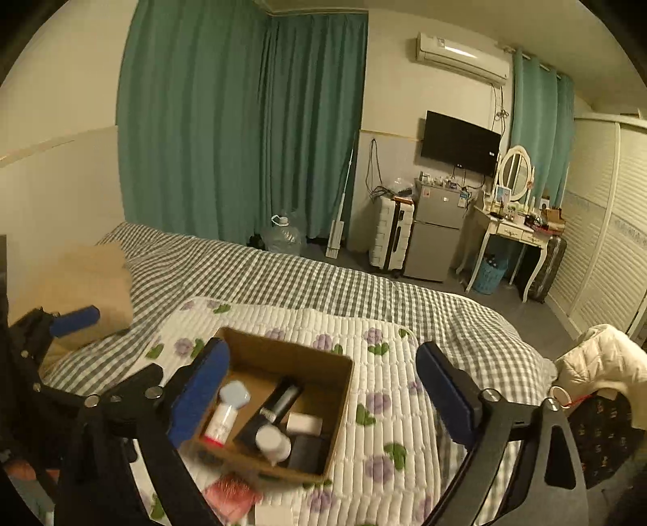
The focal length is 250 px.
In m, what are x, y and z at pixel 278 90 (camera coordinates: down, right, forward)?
(-1.718, -0.424, 1.880)

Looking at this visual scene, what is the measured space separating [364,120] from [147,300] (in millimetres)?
2150

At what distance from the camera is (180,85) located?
0.938 meters

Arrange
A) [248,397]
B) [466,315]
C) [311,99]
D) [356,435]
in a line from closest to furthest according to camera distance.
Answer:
1. [356,435]
2. [248,397]
3. [466,315]
4. [311,99]

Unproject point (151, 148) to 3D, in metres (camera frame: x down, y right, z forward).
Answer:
(-0.637, -0.881, 0.942)

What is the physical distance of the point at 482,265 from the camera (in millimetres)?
1837

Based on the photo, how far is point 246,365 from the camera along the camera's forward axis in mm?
430

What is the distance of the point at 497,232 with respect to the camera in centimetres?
162.8

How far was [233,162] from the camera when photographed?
5.775ft

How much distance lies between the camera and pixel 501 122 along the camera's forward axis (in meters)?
1.549

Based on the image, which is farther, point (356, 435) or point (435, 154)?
point (435, 154)

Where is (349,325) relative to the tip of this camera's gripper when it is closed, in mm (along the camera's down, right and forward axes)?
(79, 56, 403)

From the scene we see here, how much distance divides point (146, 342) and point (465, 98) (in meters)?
2.600

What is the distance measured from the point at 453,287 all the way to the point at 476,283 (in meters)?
0.230

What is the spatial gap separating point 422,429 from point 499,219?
1923 millimetres

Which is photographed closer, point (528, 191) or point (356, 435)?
point (356, 435)

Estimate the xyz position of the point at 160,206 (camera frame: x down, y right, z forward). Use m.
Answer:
(-0.369, -0.915, 1.156)

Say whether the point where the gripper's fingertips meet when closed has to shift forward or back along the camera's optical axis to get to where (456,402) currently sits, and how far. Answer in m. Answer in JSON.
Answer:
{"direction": "back", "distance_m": 0.055}

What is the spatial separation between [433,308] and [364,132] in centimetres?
190.1

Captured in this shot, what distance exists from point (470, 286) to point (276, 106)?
7.955ft

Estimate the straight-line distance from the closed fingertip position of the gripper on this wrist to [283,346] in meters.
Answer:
0.261

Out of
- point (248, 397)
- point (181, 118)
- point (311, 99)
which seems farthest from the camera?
point (311, 99)

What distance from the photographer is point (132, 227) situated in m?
0.817

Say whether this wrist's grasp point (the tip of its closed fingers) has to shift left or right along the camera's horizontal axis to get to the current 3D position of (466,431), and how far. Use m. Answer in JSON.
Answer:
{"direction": "right", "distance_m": 0.049}

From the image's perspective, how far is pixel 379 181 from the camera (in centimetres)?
210.2

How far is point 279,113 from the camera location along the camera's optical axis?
6.564ft

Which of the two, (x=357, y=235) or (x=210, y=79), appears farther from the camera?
(x=357, y=235)
